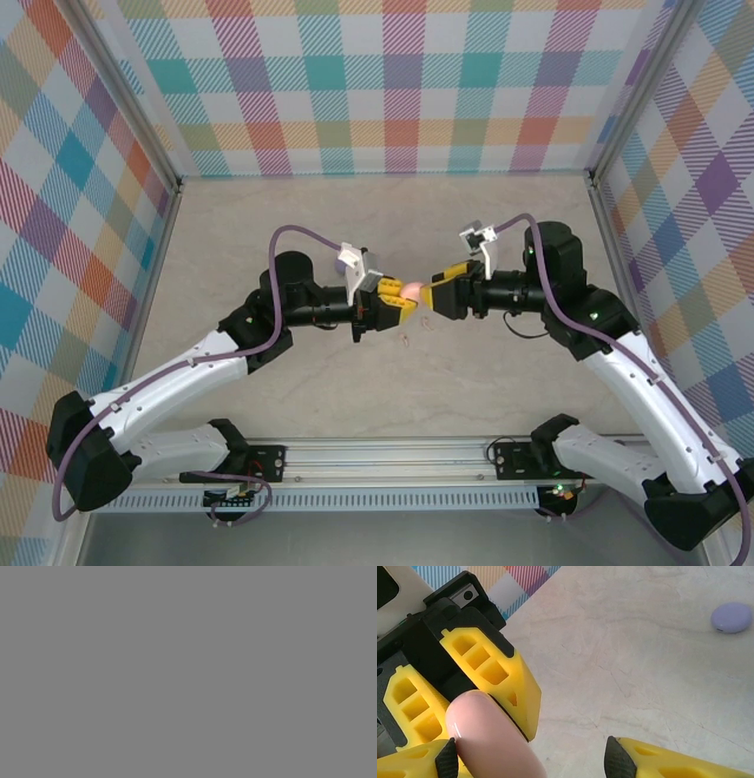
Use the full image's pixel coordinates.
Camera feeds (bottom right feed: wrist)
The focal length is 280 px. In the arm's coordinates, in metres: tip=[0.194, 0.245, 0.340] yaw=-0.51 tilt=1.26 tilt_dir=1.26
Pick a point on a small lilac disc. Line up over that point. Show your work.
Small lilac disc: pixel (732, 617)
Where the gripper would land: (538, 757)
Error right in the picture ≈ 0.157 m
Error up in the picture ≈ 0.266 m
Picture right, in the arm's axes = (cos(yaw), sin(yaw)) = (cos(-0.51), sin(-0.51)) = (0.873, -0.488)
Picture up, in the arm's axes = (-sin(yaw), cos(yaw)) = (0.488, 0.873)
Move = error right × picture right + error up × picture up = 0.157 × (0.873, -0.488) + 0.266 × (0.488, 0.873) = (0.267, 0.156) m
Goal = tip + move = (0.194, 0.245) + (0.267, 0.156) = (0.461, 0.401) m
Distance to move = √(0.267² + 0.156²) = 0.309 m
Lined up before moving (within 0.02 m)? 0.309 ≥ 0.02, so no
